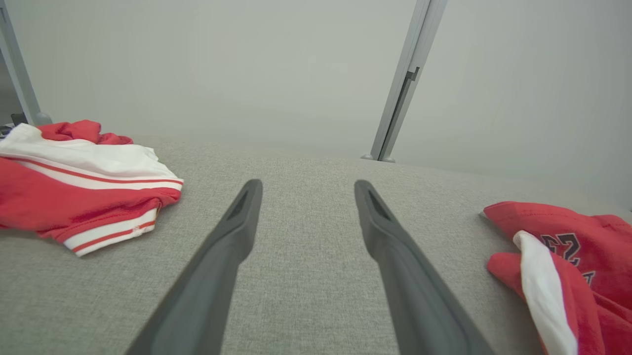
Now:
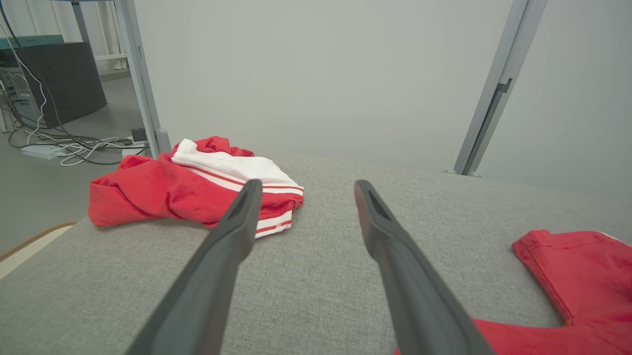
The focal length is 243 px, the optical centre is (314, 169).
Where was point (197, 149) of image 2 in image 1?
[43, 136]
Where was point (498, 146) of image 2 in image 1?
[410, 132]
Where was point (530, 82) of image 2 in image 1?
[435, 71]
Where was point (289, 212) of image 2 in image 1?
[152, 211]
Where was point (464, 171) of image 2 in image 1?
[379, 156]
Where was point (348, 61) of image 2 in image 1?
[262, 39]
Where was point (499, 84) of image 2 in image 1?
[408, 72]
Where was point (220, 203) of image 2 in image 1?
[61, 205]
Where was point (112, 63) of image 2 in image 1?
out of view
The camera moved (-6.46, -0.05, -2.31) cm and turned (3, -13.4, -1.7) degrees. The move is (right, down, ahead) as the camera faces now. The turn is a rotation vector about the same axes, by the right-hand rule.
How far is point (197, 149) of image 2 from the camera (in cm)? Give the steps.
Match in image 1: (43, 136)
Lens distortion: too large to triangulate
Estimated depth ≈ 32.7 cm
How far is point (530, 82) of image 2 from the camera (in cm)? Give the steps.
Match in image 1: (435, 71)
Lens distortion: too large to triangulate
Estimated depth ≈ 55.8 cm
